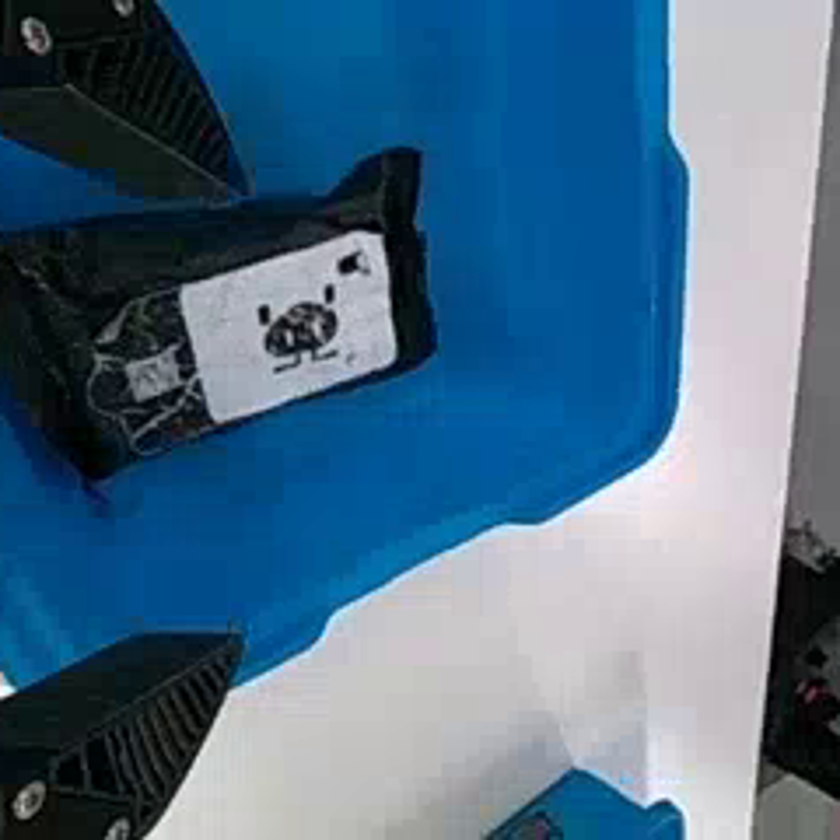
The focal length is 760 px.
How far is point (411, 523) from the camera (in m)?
0.271
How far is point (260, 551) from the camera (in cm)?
25.8
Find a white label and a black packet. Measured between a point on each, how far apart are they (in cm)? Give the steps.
White label: at (292, 330), depth ≈ 23.9 cm
Black packet: at (169, 323), depth ≈ 21.6 cm
Gap in the image plane ≈ 2.8 cm
Depth gap = 23.9 - 21.6 = 2.3 cm
Straight-line distance = √(gap in the image plane² + depth gap²) = √(2.8² + 2.3²) = 3.6 cm
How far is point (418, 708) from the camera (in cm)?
41.3
